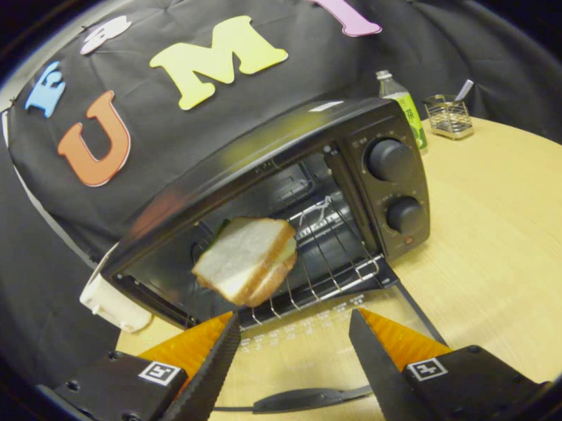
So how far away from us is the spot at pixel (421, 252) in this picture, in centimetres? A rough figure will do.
22 centimetres.

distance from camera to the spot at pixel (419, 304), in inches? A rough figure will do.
7 inches.

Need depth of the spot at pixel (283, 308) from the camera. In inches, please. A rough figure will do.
8 inches.

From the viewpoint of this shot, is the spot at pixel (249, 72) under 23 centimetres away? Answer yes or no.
No.

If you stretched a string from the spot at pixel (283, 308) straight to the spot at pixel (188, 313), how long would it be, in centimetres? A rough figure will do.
11 centimetres.

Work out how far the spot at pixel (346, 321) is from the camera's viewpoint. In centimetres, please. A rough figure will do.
20 centimetres.

